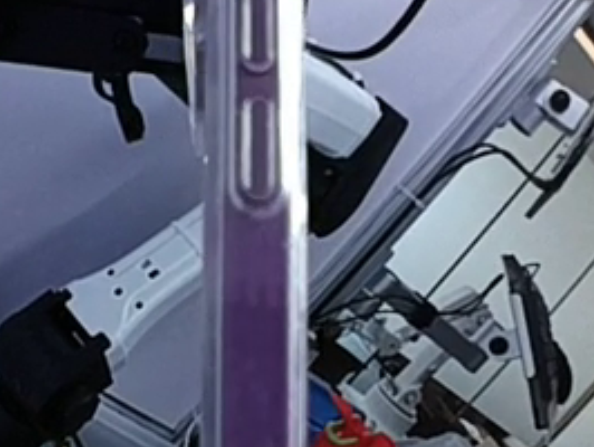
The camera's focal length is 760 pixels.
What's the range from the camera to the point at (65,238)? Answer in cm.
72 centimeters
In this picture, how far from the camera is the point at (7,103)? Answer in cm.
66 centimeters
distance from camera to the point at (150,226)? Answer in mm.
741 millimeters
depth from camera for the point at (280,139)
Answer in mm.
76 millimeters
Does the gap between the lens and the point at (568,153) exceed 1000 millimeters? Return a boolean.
False
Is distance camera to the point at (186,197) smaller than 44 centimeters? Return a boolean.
False
